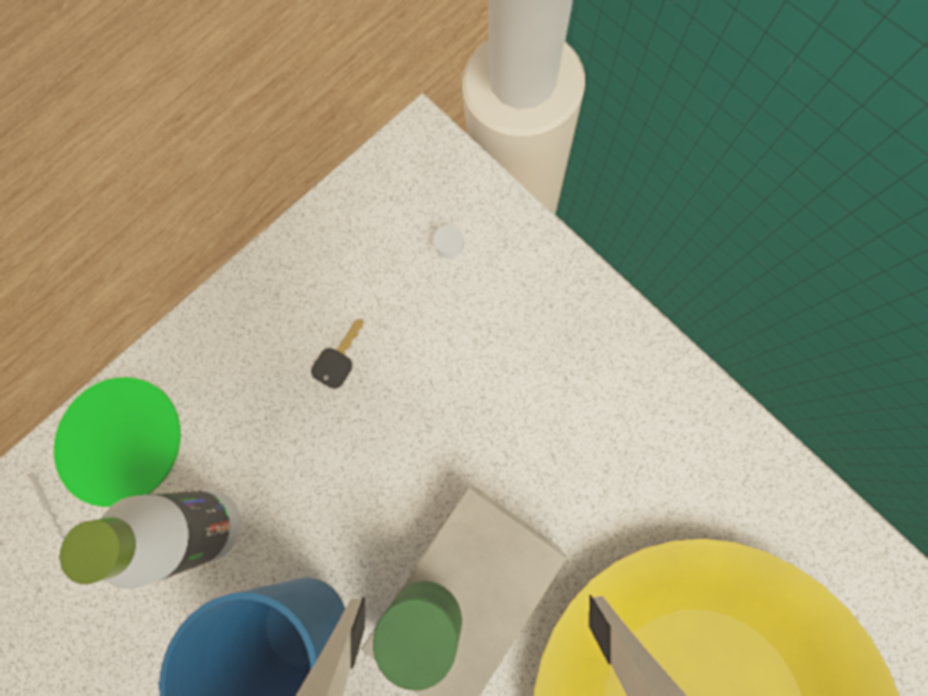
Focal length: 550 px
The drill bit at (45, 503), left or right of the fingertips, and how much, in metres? 0.285 m to the left
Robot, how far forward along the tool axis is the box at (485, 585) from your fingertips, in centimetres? ~15.0 cm
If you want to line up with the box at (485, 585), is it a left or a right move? Right
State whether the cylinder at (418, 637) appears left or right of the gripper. Left
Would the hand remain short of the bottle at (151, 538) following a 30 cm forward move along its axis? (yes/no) No
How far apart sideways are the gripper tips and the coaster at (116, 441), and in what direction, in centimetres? 23.9 cm to the left
